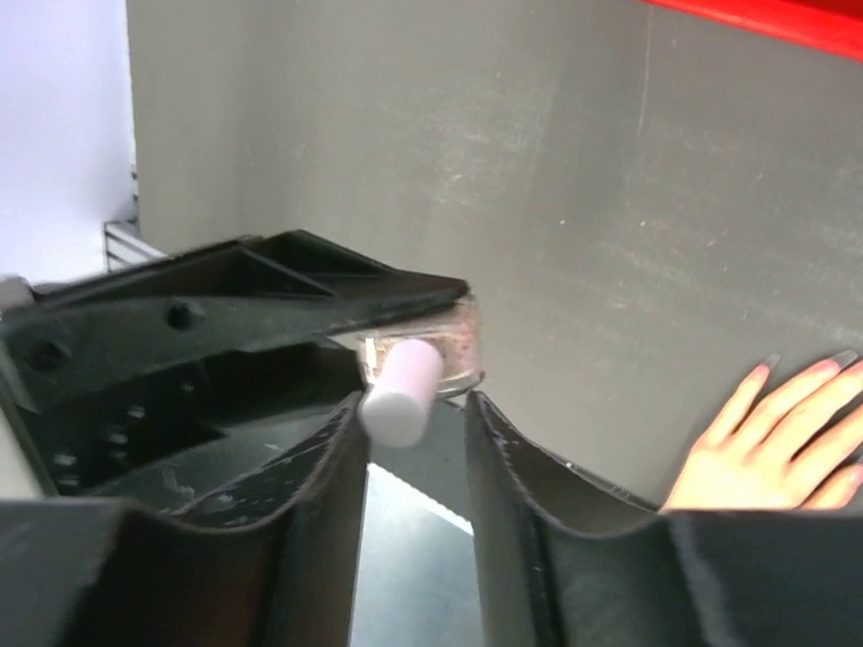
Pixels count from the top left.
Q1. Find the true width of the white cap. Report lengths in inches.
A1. 0.6

